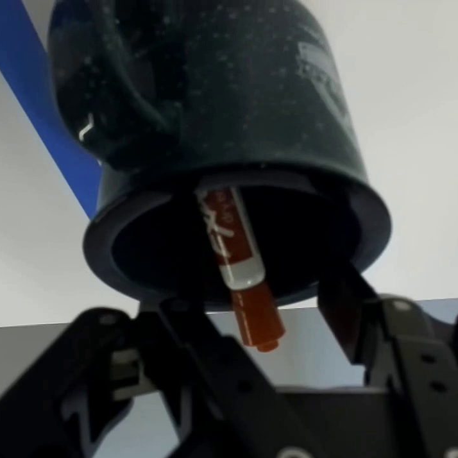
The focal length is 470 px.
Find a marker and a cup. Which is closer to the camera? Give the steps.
Marker: at (232, 237), depth: about 17.7 cm
Cup: at (223, 97), depth: about 13.8 cm
Comparison: 13.8 < 17.7
Closer: cup
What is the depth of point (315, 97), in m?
0.14
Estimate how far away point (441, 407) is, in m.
0.08
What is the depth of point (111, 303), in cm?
43.1
